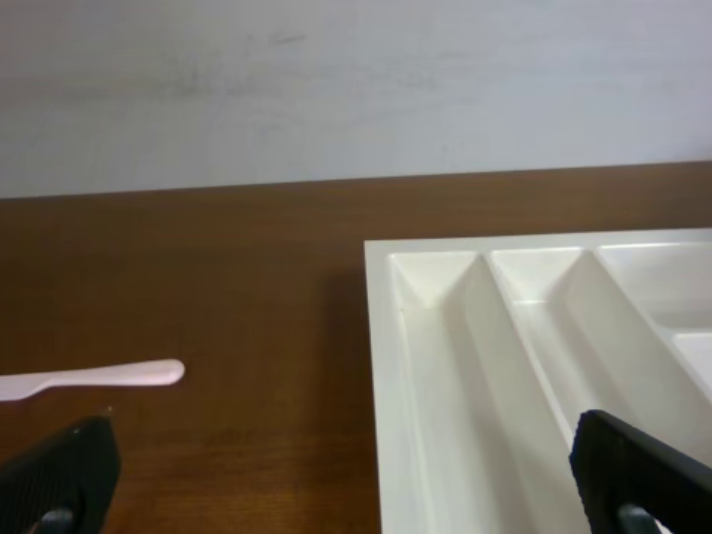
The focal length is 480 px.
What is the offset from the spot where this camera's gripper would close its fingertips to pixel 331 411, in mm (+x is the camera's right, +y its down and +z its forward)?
(-14, 59, 215)

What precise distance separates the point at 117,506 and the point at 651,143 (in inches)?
26.96

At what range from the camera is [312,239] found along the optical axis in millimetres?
493

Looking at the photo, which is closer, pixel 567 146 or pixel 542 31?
pixel 542 31

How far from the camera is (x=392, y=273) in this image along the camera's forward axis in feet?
1.149

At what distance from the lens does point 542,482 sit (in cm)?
25.8

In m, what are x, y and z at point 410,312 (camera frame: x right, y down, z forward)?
(0.043, 0.036, 0.386)

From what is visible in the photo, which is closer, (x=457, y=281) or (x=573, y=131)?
(x=457, y=281)

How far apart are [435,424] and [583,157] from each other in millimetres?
463

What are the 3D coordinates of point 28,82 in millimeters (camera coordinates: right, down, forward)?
(-372, -210, 538)

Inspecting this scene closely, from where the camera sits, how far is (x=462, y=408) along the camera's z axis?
31.8 cm

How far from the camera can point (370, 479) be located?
26.9 centimetres

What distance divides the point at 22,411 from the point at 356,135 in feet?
1.438

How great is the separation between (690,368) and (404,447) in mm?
158

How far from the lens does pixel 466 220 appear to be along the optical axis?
1.691ft

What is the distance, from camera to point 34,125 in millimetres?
561

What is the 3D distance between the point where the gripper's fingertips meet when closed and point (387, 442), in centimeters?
14.6

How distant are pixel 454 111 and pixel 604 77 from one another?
18.0cm

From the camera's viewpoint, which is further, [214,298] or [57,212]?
[57,212]

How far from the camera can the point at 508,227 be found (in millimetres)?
500

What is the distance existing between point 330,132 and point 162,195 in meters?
0.223

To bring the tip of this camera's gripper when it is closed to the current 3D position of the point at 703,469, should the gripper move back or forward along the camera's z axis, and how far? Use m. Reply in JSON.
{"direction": "back", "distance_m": 0.026}

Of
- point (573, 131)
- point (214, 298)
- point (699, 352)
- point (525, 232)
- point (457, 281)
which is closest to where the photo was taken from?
point (699, 352)

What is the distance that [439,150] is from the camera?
607 millimetres

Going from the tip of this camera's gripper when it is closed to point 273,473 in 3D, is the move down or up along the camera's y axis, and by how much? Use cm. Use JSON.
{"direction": "down", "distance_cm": 8.5}

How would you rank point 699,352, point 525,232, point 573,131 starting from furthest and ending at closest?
point 573,131 > point 525,232 > point 699,352

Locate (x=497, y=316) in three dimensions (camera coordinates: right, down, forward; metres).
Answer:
(0.097, 0.034, 0.330)
